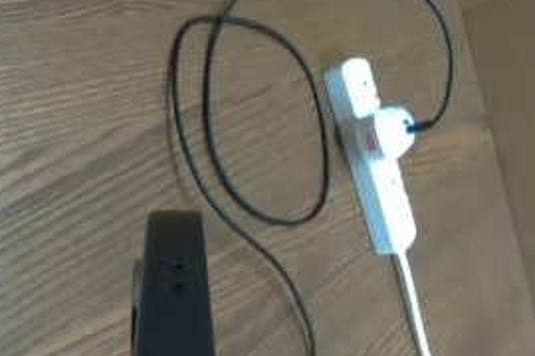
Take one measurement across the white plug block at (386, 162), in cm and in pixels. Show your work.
True size ≈ 20.8 cm
Edges: (355, 58), (411, 244)
Size in pixels = √((411 - 355)² + (244 - 58)²) = 194 px
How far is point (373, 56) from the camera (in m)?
0.744
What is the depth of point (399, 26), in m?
0.796
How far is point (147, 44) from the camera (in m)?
0.501
